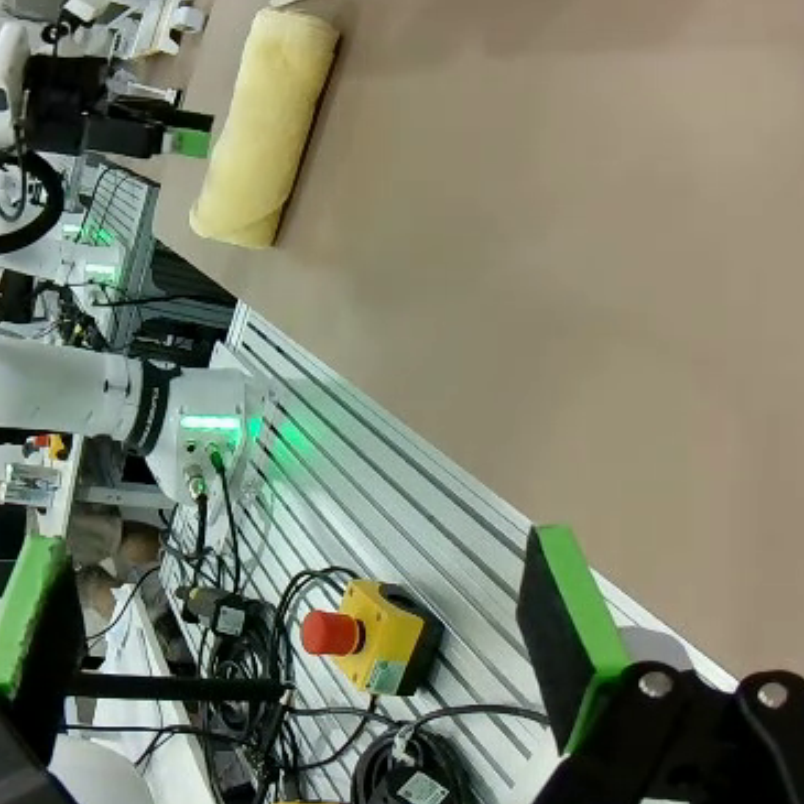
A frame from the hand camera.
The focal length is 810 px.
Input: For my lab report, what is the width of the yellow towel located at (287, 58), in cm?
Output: 7.0
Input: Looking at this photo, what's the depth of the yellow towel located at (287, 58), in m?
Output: 0.644
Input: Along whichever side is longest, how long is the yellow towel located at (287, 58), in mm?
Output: 208
